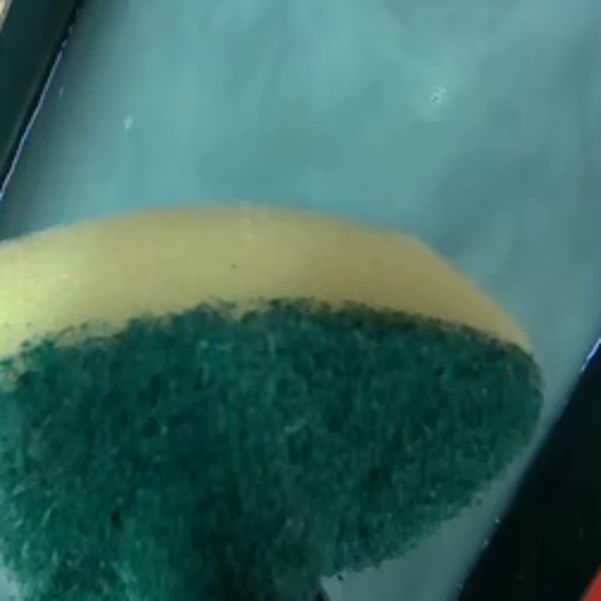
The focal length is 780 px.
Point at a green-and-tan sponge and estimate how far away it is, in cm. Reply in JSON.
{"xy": [227, 392], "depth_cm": 6.8}
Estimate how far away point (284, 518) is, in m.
0.072
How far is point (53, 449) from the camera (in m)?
0.068
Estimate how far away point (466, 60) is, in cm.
20.6
